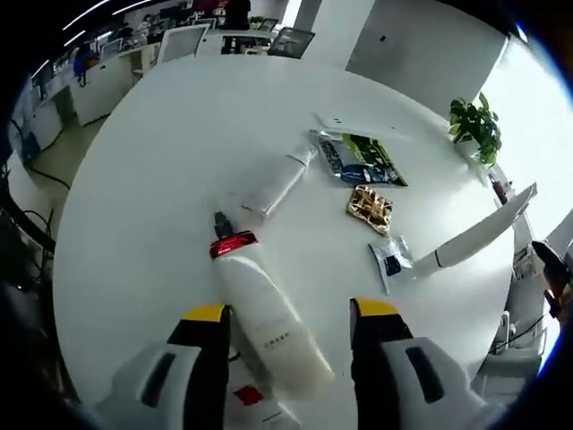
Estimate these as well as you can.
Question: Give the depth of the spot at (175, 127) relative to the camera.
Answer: 232 mm

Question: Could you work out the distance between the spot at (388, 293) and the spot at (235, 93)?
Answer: 425 mm

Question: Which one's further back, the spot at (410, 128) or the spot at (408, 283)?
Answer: the spot at (410, 128)

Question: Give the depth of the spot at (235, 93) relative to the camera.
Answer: 319 mm

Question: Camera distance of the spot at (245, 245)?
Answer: 129 mm

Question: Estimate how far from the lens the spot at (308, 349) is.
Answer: 101 mm

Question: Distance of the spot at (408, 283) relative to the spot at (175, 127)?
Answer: 392 mm

